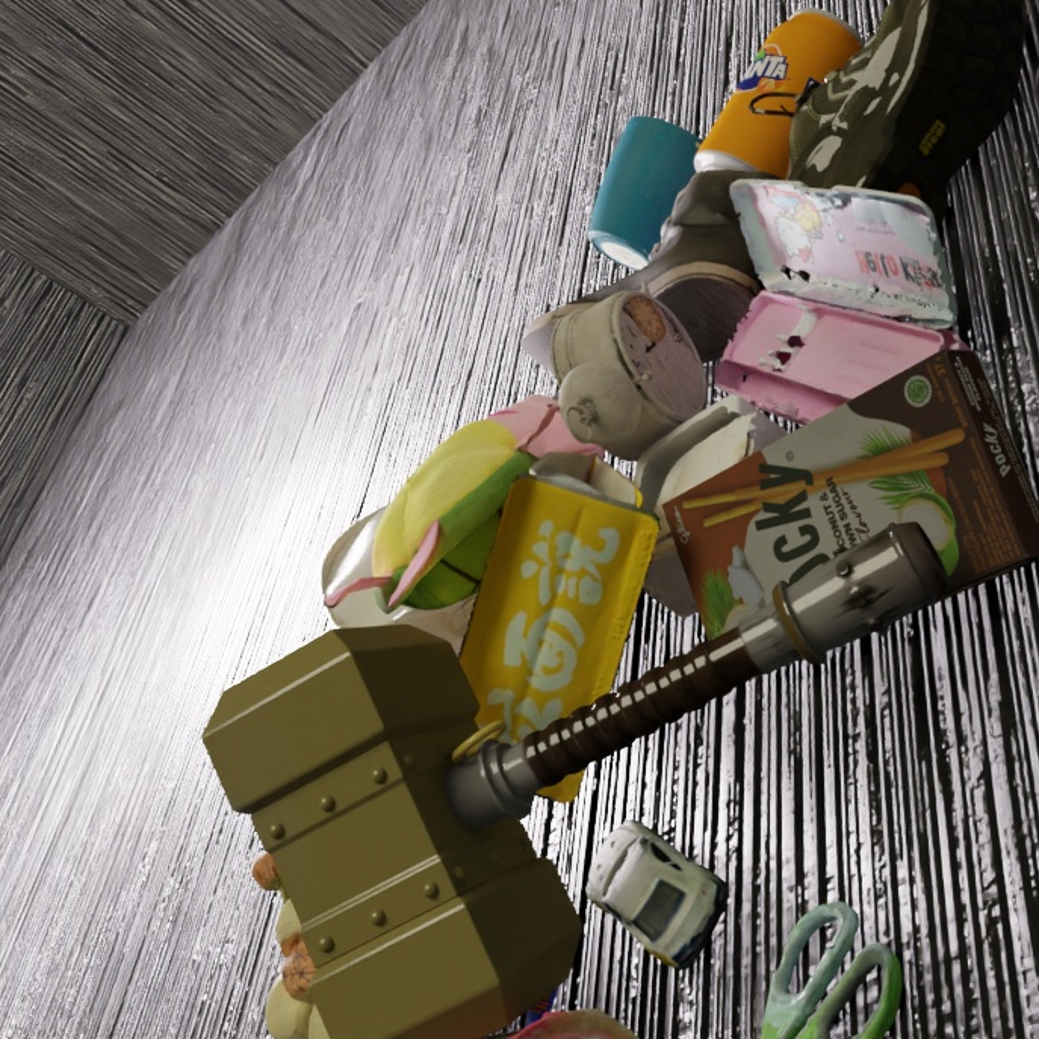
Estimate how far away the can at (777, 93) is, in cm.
101.4
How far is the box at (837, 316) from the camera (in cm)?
80.2
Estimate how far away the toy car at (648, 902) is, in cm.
68.6
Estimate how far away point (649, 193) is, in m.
1.094
